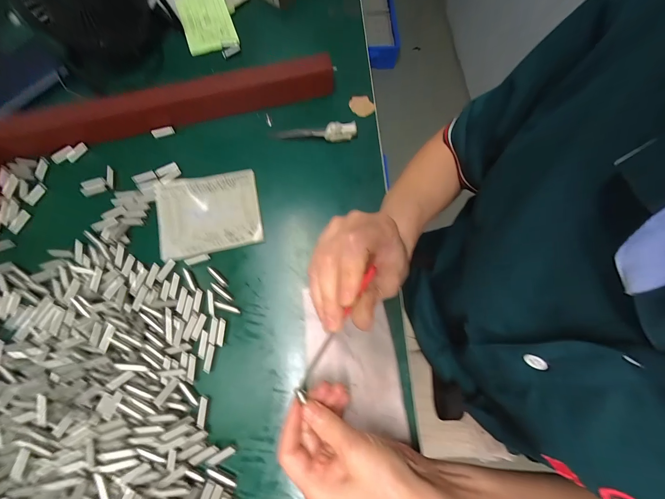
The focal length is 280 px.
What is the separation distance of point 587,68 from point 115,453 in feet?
1.425

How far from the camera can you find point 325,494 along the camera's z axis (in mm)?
197

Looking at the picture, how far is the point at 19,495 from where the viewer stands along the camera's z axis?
23.6 centimetres

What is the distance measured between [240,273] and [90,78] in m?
0.315

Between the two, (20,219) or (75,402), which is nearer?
(75,402)

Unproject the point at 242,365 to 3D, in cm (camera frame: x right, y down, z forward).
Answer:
(-8.7, 11.1, 27.1)

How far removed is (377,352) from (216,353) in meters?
0.156

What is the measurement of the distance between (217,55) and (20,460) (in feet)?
1.581

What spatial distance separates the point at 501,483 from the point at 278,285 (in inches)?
9.97

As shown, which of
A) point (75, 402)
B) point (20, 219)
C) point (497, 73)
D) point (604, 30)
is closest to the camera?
point (604, 30)

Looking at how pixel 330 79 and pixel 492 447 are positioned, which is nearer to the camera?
pixel 330 79

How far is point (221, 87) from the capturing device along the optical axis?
312 millimetres

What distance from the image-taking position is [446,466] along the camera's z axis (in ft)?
0.738

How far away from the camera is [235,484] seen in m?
0.243

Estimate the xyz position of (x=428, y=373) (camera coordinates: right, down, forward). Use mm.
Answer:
(136, 176, 401)

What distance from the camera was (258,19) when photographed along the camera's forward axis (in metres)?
0.420

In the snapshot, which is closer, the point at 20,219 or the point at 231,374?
the point at 231,374

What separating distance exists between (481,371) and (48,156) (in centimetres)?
50.2

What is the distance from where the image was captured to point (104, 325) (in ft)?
0.877

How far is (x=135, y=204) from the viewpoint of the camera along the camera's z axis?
1.021 feet

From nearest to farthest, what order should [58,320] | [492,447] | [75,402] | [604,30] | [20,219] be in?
1. [604,30]
2. [75,402]
3. [58,320]
4. [20,219]
5. [492,447]

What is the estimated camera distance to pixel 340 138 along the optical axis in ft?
1.112

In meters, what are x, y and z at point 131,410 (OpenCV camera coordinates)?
(-0.174, 0.140, 0.244)
